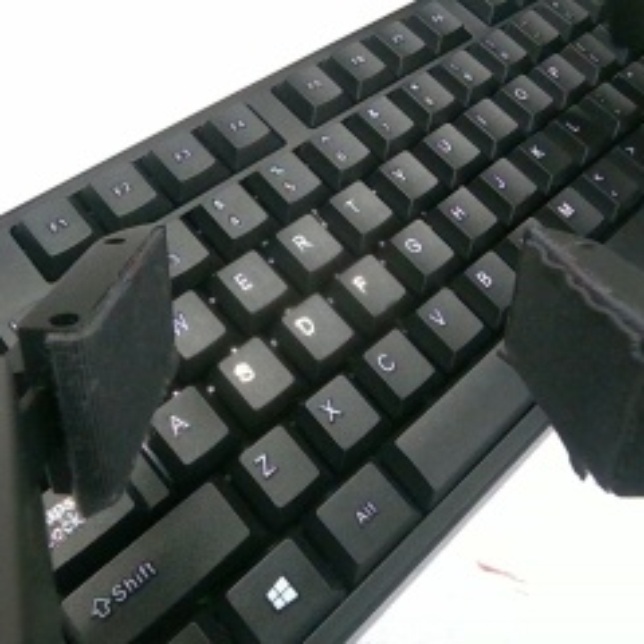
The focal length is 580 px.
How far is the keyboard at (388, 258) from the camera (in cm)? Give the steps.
True size ~ 13.2 cm
Edge pixels: (288, 67), (502, 476)
Size in the image = sqrt((502 - 288)**2 + (476 - 67)**2) = 462 px
Depth = focal length * true size / size in the image = 580 * 13.2 / 462 = 16.6 cm
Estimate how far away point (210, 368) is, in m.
0.135
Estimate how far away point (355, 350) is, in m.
0.142
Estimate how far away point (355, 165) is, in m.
0.162
